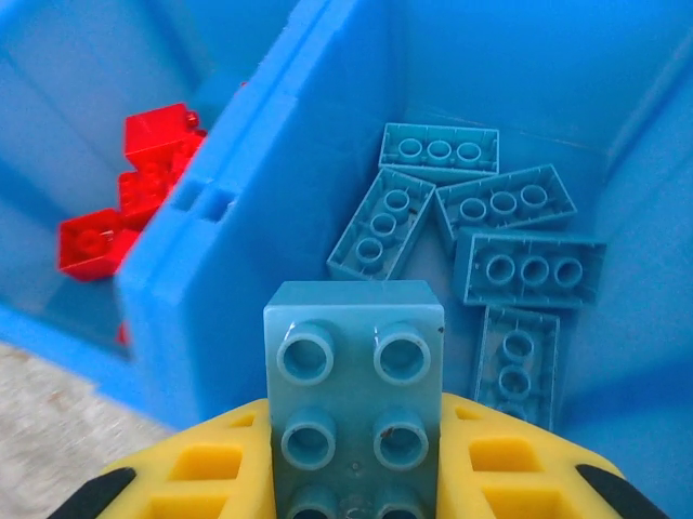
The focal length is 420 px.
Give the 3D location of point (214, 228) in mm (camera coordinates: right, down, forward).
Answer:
(-38, -9, 122)

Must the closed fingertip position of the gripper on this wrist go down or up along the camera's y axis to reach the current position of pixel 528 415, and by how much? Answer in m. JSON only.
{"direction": "down", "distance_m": 0.029}

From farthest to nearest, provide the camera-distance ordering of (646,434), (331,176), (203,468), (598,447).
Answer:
(331,176) > (598,447) > (646,434) > (203,468)

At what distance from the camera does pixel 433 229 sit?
0.23 meters

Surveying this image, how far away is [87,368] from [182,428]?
0.05 metres

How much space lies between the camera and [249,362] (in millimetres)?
164

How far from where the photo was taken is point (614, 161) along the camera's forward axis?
233 mm

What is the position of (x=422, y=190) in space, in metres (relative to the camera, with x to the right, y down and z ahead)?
(0.039, -0.036, 0.222)

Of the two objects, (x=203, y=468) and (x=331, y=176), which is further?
(x=331, y=176)

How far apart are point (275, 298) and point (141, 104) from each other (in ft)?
0.81

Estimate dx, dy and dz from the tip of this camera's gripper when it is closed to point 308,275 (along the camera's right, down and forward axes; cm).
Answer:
(-1.9, -2.8, 10.1)

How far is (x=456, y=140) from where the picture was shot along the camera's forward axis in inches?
9.36

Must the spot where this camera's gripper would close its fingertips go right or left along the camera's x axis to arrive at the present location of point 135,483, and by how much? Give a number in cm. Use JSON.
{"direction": "left", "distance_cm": 3.1}

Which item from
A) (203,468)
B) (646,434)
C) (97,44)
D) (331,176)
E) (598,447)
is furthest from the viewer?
(97,44)

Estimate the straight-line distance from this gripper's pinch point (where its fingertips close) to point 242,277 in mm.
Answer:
67

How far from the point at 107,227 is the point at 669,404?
10.34 inches

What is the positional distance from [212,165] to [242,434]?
87 mm

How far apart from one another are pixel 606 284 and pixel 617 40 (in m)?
0.11

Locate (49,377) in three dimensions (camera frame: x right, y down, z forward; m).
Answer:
(-0.162, 0.064, 0.227)

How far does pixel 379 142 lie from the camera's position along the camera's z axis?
9.36 inches

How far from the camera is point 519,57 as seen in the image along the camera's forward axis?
0.711 feet

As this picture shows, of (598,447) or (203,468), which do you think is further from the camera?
(598,447)

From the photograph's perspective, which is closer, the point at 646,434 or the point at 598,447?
the point at 646,434

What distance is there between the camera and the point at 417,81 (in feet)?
0.82

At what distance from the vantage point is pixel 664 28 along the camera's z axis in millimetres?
181

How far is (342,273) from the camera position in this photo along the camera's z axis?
0.21 m

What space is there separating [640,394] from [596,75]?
15.9cm
